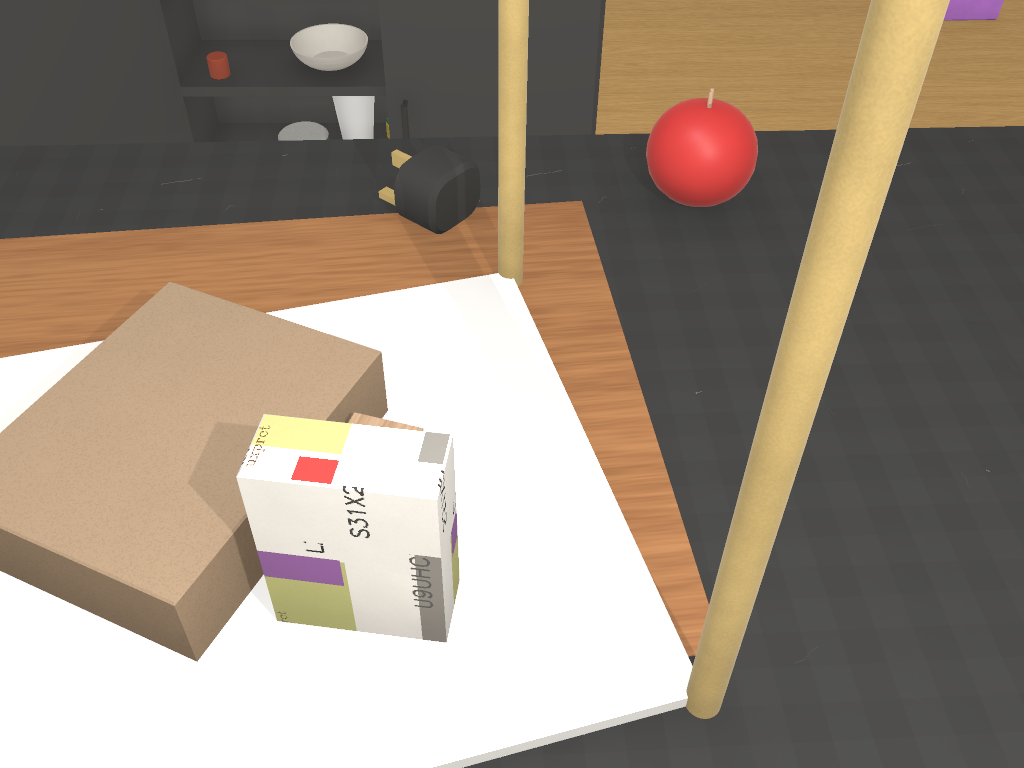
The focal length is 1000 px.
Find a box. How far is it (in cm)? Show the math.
Pixel: (165, 461)
Opposite edges: (60, 598), (274, 316)
Size in pixels = sqrt((274 - 60)^2 + (598 - 316)^2) = 354 px
True size ≈ 13.8 cm
Depth = focal length * true size / size in pixels = 1000 * 13.8 / 354 = 39.0 cm
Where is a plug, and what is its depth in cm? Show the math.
Pixel: (434, 188)
Opposite edges: (398, 169), (475, 208)
Size in pixels = sqrt((475 - 398)^2 + (208 - 169)^2) = 86 px
True size ≈ 4.7 cm
Depth = focal length * true size / size in pixels = 1000 * 4.7 / 86 = 54.7 cm
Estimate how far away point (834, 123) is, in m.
2.444
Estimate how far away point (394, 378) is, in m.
0.453
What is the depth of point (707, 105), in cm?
53.1
